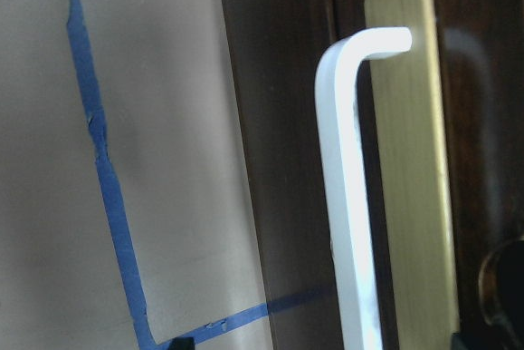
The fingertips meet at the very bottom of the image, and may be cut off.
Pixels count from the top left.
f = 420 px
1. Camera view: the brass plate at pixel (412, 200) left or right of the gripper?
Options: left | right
right
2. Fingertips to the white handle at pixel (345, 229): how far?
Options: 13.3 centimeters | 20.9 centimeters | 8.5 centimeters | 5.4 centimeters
5.4 centimeters
